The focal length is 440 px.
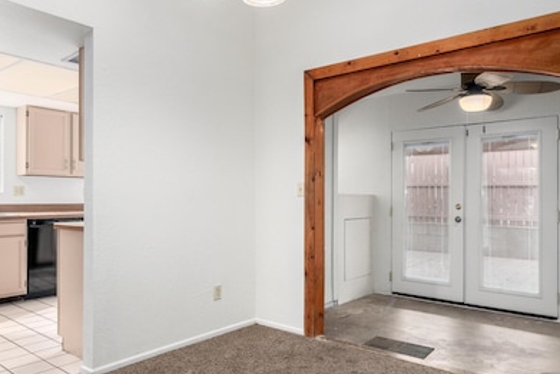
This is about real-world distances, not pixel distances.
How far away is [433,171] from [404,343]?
2233mm

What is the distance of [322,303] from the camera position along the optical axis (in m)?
3.57

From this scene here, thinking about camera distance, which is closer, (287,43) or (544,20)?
(544,20)

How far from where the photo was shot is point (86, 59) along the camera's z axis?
9.56 feet

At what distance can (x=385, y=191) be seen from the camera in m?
5.33

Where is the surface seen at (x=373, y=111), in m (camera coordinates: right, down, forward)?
(1.16, -0.93, 5.44)

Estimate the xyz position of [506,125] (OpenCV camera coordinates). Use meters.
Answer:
(2.34, -0.63, 4.46)

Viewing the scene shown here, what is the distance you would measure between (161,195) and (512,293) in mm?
3562

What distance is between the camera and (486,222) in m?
4.59

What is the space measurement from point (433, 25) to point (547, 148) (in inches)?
86.8

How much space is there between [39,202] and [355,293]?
13.9ft

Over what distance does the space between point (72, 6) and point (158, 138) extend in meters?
0.94

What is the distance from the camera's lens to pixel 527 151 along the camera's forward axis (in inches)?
172

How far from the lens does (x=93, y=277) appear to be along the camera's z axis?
282 centimetres

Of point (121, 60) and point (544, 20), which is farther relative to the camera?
point (121, 60)

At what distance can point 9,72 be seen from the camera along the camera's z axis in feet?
14.3

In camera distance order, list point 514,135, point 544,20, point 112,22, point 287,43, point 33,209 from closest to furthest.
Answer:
point 544,20
point 112,22
point 287,43
point 514,135
point 33,209

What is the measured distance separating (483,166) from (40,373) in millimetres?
4331

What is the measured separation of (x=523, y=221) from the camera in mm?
4352

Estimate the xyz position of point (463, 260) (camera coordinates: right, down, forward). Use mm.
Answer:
(1998, 796, 4694)

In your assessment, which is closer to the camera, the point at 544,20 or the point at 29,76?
the point at 544,20

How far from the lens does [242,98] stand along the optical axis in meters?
3.83

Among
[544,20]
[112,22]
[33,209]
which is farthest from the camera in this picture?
[33,209]
